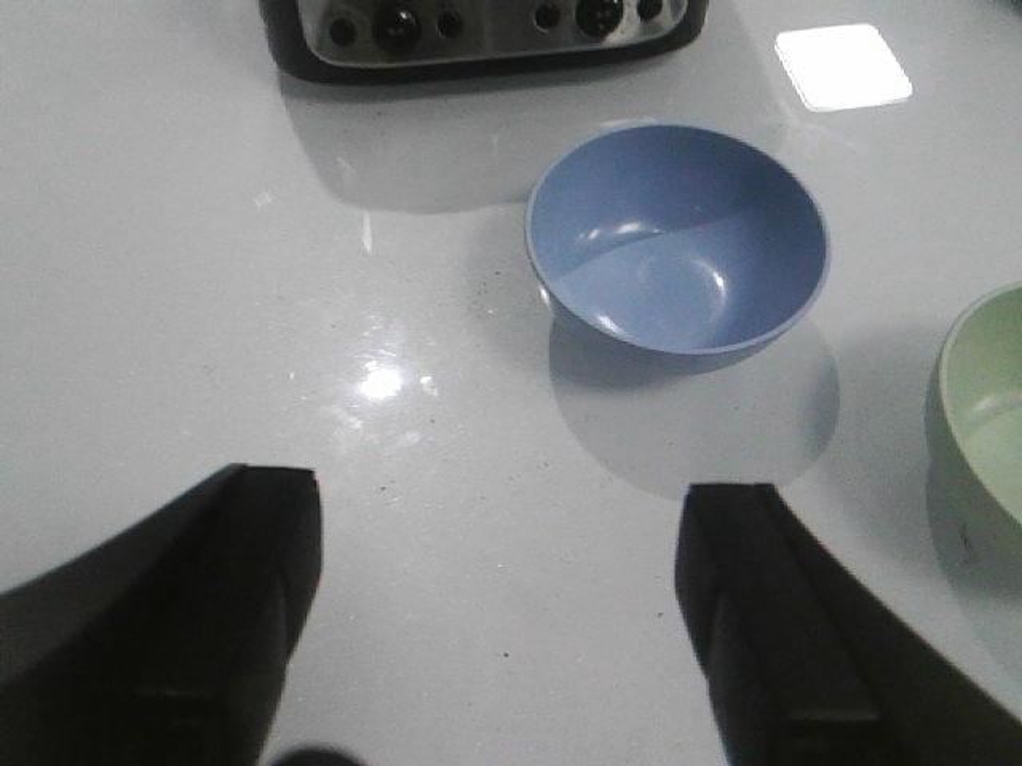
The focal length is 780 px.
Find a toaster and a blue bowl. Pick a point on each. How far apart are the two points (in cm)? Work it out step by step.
Toaster: at (324, 40), depth ≈ 44.3 cm
Blue bowl: at (673, 238), depth ≈ 40.9 cm
Offset across the image ≈ 22.2 cm
Depth offset = 44.3 - 40.9 = 3.4 cm
Distance = sqrt(offset across the image^2 + depth offset^2) = sqrt(22.2^2 + 3.4^2) = 22.5 cm
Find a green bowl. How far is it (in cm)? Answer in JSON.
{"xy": [974, 406], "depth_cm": 36.4}
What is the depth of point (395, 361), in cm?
37.7
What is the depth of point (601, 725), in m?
0.293
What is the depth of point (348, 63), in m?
0.452
